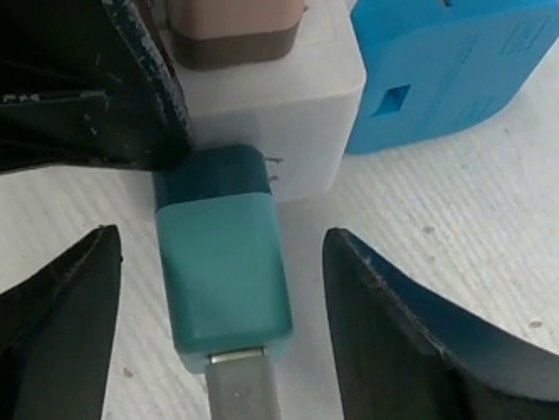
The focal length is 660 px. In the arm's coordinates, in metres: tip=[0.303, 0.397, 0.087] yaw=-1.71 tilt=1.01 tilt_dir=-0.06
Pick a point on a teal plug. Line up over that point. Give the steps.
Teal plug: pixel (222, 222)
Where the gripper would land: (220, 244)
Error right in the image ≈ 0.001 m
Error up in the image ≈ 0.005 m
Image right, in the arm's axes = (cos(yaw), sin(yaw)) = (cos(-1.71), sin(-1.71)) = (-0.139, -0.990)
Image up, in the arm's axes = (-sin(yaw), cos(yaw)) = (0.990, -0.139)
Move = error right × image right + error up × image up = 0.001 × (-0.139, -0.990) + 0.005 × (0.990, -0.139) = (0.005, -0.002) m
New position = tip + move = (0.303, 0.397) + (0.005, -0.002) = (0.308, 0.395) m
Length of the move = √(0.005² + (-0.002)²) = 0.005 m
Lined up before the move (within 0.02 m)? 0.005 < 0.02, so yes
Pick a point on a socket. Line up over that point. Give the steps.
Socket: pixel (264, 113)
Where the gripper would land: (220, 244)
Error right in the image ≈ 0.011 m
Error up in the image ≈ 0.028 m
Image right, in the arm's axes = (cos(yaw), sin(yaw)) = (cos(-1.71), sin(-1.71)) = (-0.139, -0.990)
Image up, in the arm's axes = (-sin(yaw), cos(yaw)) = (0.990, -0.139)
Move = error right × image right + error up × image up = 0.011 × (-0.139, -0.990) + 0.028 × (0.990, -0.139) = (0.026, -0.015) m
New position = tip + move = (0.303, 0.397) + (0.026, -0.015) = (0.329, 0.382) m
Length of the move = √(0.026² + (-0.015)²) = 0.030 m
Lined up before the move (within 0.02 m)? 0.030 ≥ 0.02, so no
